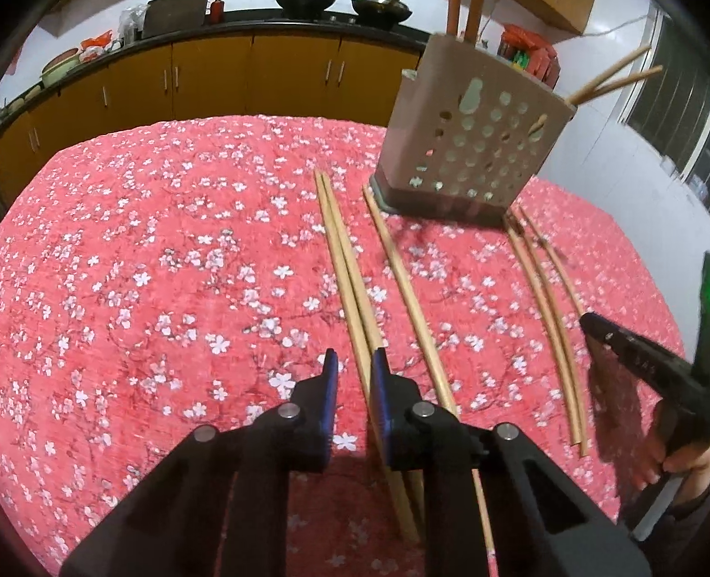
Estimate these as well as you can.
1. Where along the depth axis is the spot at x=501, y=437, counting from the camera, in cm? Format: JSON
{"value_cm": 6.2}
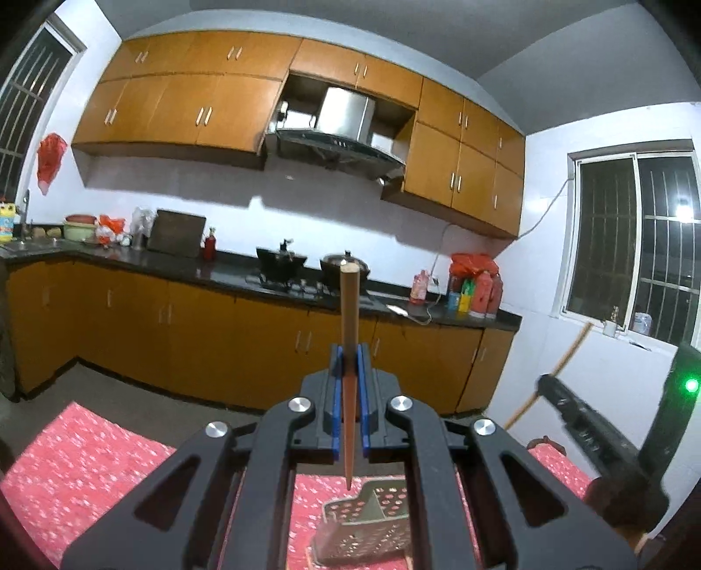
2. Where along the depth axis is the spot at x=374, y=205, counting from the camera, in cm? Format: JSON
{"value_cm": 191.4}
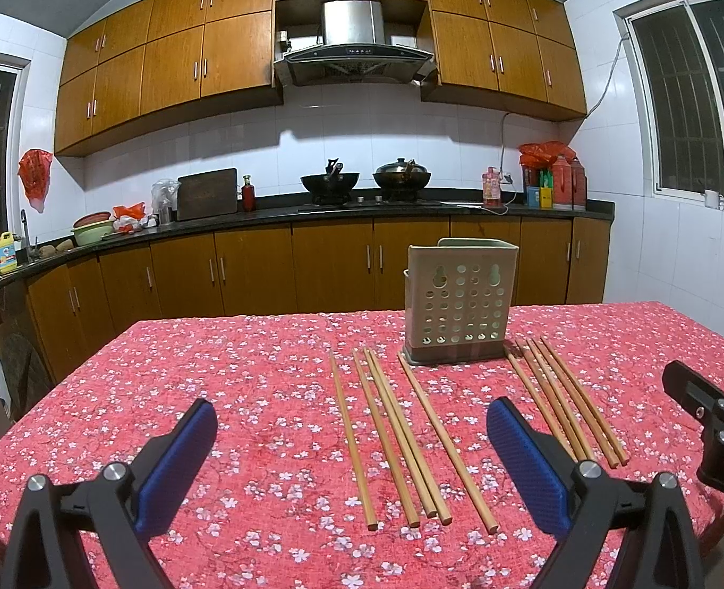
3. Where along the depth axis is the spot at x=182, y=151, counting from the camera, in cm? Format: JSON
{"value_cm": 177.3}
